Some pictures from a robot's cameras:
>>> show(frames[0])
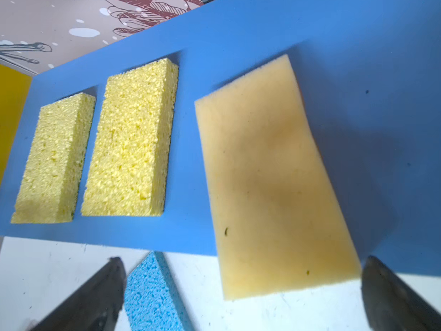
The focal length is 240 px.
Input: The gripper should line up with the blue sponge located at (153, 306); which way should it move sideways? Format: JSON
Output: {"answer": "left"}
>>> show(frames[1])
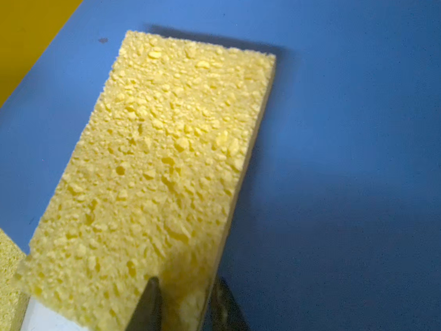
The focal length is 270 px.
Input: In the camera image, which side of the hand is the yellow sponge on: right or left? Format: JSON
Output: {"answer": "left"}
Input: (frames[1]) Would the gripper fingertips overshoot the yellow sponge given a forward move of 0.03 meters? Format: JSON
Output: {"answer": true}
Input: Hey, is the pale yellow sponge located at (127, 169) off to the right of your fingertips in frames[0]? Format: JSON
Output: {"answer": false}
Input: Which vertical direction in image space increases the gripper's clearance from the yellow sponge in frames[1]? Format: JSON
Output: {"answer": "down"}
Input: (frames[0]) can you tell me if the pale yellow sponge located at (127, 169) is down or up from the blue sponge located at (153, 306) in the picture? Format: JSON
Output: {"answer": "up"}
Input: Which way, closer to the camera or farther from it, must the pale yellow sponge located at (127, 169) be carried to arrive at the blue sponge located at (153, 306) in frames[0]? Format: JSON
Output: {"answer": "farther"}
